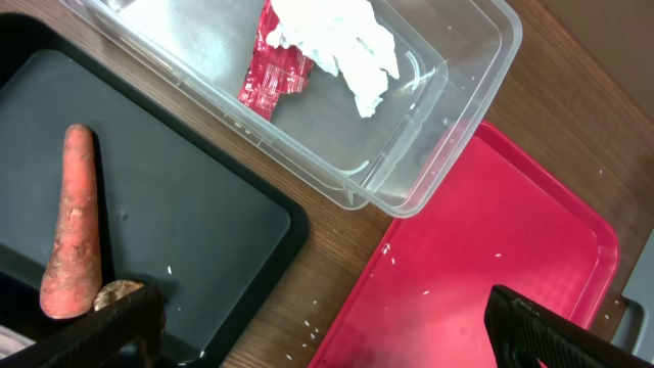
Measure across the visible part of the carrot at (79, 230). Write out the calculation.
Actual size ≈ 12.7 cm
Edges: (65, 317), (93, 147)
Size in the image = √((93 - 65)² + (317 - 147)²) = 172 px
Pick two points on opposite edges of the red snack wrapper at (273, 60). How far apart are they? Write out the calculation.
Actual size ≈ 5.0 cm
Edges: (252, 55), (310, 71)
Size in the image = √((310 - 252)² + (71 - 55)²) = 60 px
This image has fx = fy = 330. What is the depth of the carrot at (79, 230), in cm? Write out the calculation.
Distance = focal length · actual size / size in the image = 330 · 12.7 / 172 = 24.4 cm
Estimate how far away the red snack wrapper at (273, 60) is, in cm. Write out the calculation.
Distance = focal length · actual size / size in the image = 330 · 5.0 / 60 = 27.5 cm
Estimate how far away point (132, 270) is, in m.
0.281
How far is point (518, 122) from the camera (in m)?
0.385
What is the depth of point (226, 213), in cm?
29.9
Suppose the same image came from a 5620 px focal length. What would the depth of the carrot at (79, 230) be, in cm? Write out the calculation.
Distance = focal length · actual size / size in the image = 5620 · 12.7 / 172 = 415.0 cm
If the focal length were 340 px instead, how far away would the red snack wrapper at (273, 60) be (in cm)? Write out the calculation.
Distance = focal length · actual size / size in the image = 340 · 5.0 / 60 = 28.3 cm
